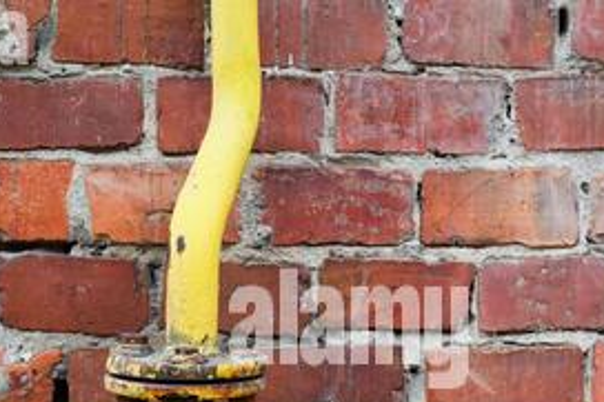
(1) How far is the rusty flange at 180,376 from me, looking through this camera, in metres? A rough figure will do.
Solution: Looks like 1.21 metres.
